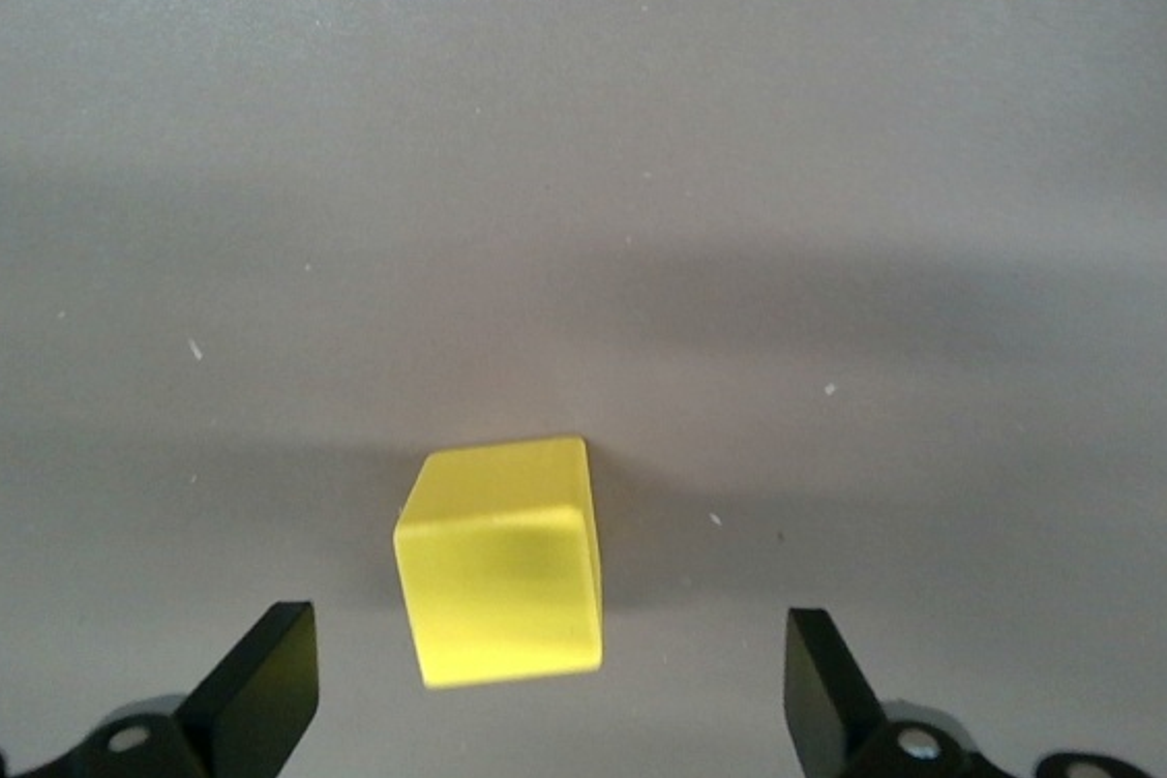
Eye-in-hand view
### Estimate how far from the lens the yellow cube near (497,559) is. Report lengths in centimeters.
Looks like 20.7 centimeters.

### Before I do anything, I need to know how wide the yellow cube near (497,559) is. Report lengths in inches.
Best guess: 2.0 inches.

